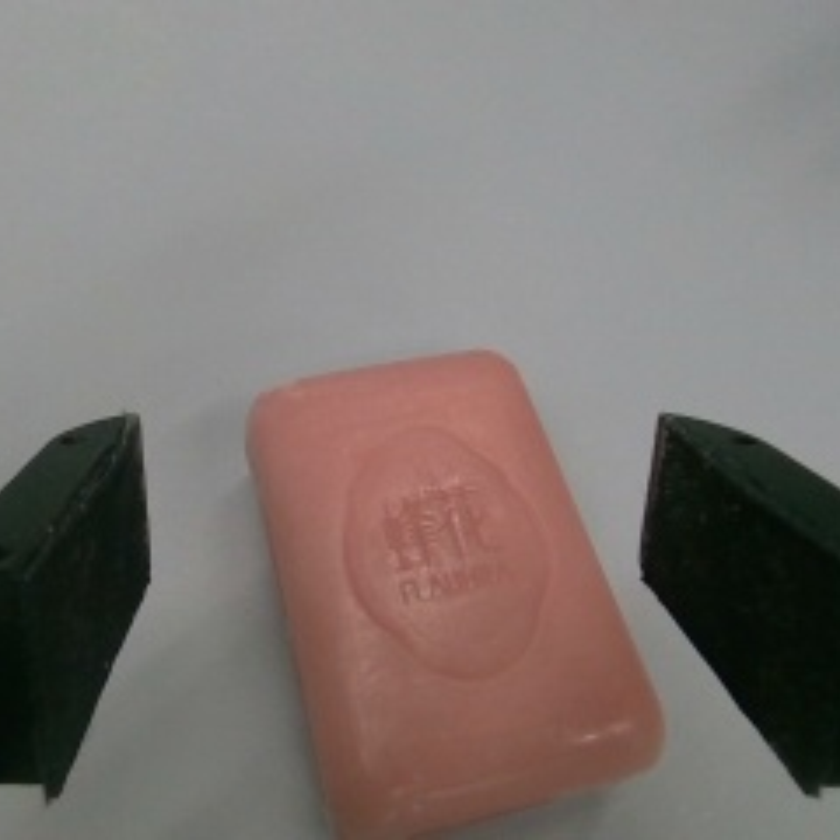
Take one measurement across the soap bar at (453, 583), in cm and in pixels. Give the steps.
Real size ~ 5.0 cm
Edges: (289, 625), (591, 549)
Size in pixels = sqrt((591 - 289)**2 + (625 - 549)**2) = 311 px
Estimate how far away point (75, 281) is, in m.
0.18
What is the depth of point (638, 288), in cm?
18.7
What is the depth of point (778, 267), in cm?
19.2
